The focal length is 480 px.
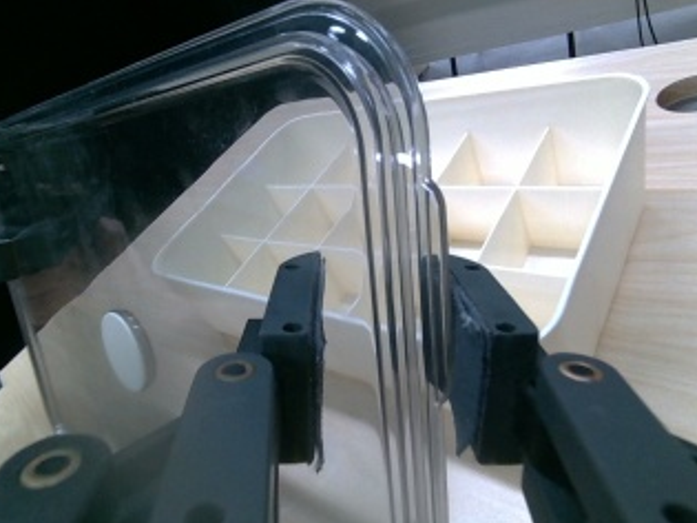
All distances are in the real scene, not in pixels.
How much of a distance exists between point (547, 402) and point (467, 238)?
272 mm

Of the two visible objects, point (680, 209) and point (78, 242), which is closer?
point (78, 242)

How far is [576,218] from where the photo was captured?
0.279 meters

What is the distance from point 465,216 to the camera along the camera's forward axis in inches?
12.53

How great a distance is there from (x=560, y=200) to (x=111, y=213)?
239mm

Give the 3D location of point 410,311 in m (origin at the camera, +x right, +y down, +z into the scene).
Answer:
(0.012, 0.010, 0.095)

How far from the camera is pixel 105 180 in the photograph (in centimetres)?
22.1

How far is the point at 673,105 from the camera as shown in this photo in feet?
1.230

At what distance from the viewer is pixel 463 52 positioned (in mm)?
1579

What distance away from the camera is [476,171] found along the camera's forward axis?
358mm

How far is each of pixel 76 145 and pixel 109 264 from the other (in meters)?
0.059

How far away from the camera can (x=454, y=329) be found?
0.090 metres

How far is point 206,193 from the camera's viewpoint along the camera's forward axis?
19.4cm

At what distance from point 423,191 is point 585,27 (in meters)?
1.573

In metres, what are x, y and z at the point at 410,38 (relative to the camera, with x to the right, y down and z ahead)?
(0.208, -0.751, 1.628)

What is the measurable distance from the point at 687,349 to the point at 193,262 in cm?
23.2

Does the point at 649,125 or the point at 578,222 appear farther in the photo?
the point at 649,125

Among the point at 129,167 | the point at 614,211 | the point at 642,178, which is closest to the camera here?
the point at 129,167

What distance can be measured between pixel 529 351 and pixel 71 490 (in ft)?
0.207

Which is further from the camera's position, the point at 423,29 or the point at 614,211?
the point at 423,29

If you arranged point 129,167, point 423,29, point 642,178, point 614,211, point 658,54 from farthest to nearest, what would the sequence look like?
1. point 423,29
2. point 658,54
3. point 642,178
4. point 614,211
5. point 129,167

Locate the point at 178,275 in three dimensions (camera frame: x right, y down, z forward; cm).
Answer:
(-7.7, 0.7, 21.6)

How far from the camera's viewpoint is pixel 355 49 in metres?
0.094
